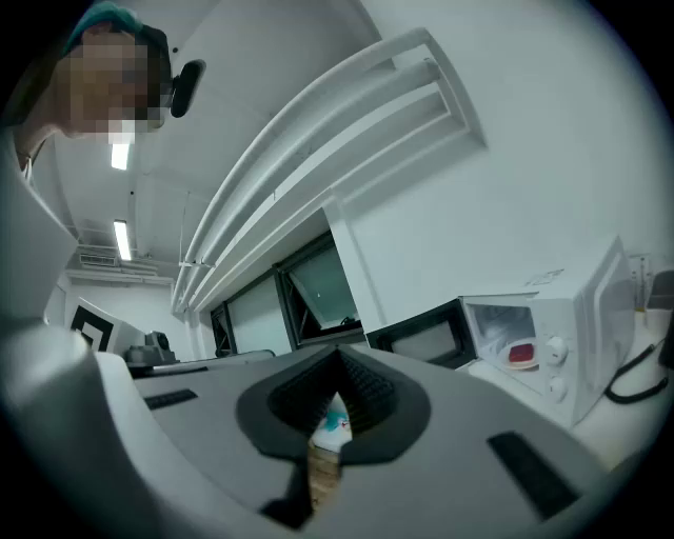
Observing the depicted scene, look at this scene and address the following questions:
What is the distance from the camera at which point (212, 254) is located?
48.51 inches

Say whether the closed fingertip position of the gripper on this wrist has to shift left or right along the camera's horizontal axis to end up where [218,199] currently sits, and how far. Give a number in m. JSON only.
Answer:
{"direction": "left", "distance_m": 0.752}

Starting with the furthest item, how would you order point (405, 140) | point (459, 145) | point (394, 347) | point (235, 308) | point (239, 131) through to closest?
point (235, 308), point (239, 131), point (405, 140), point (459, 145), point (394, 347)

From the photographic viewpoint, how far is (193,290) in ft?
5.586

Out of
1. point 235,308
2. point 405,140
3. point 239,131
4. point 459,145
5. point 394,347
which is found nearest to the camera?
point 394,347

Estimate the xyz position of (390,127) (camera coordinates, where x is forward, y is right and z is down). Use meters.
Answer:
(0.795, 0.334, -0.868)

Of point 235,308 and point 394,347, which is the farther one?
point 235,308

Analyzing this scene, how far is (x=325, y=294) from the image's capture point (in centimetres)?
139.2

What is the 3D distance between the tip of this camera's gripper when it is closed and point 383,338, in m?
0.440

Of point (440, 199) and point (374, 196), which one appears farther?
point (374, 196)

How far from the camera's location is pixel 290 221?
1129mm

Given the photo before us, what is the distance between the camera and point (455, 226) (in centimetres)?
64.0

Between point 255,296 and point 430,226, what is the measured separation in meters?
1.797

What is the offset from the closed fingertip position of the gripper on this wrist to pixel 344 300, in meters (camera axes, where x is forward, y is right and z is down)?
(1.197, 0.069, 0.243)

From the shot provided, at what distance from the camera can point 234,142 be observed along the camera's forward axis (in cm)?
109.0

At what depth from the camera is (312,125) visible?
0.736 m

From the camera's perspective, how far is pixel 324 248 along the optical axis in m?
1.342

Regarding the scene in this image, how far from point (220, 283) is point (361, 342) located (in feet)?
5.543

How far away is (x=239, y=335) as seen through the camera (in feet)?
5.951

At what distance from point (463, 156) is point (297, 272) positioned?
1557mm

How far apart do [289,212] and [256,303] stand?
112.7cm

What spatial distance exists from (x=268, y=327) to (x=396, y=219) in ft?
5.139

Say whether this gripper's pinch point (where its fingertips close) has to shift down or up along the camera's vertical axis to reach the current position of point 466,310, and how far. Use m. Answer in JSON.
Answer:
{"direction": "down", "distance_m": 0.094}

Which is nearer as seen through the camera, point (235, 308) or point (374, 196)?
point (374, 196)

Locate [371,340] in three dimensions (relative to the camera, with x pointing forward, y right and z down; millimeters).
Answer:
(474, 108, 241)

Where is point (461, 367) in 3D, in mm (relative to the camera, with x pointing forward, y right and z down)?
(384, 403, 334)

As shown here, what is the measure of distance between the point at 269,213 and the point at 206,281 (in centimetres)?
127.0
